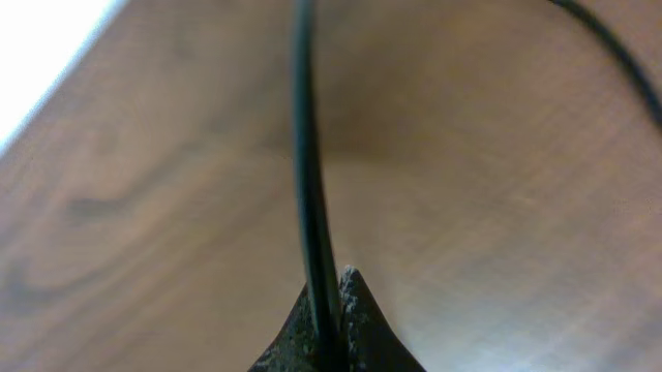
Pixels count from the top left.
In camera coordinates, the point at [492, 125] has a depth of one hundred fifty-one millimetres.
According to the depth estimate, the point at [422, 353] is one hundred fifty-eight millimetres from the camera.
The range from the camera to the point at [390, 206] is one hundred sixty-one millimetres.
